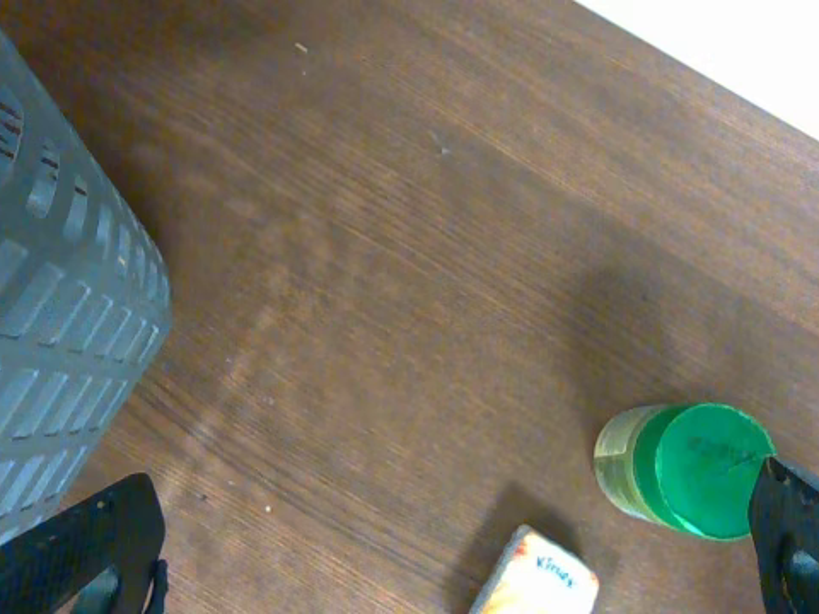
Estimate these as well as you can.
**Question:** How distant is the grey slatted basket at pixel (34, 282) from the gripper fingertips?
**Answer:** 16.1cm

